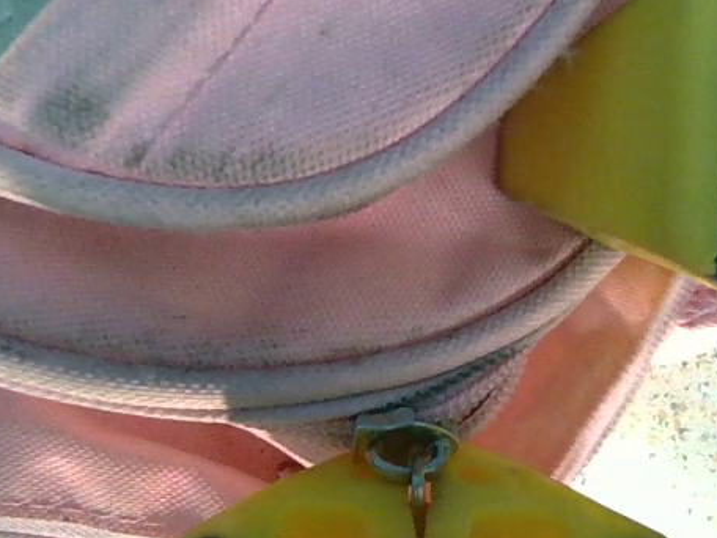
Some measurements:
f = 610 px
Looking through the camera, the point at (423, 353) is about 7.9 centimeters away.
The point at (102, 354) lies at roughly 7.9 centimeters from the camera.
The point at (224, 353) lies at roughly 8.0 centimeters from the camera.
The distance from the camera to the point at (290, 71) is 6.8 centimeters.
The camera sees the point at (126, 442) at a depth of 10.2 centimeters.
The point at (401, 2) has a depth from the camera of 6.8 centimeters.
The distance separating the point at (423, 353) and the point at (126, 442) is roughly 5.4 centimeters.
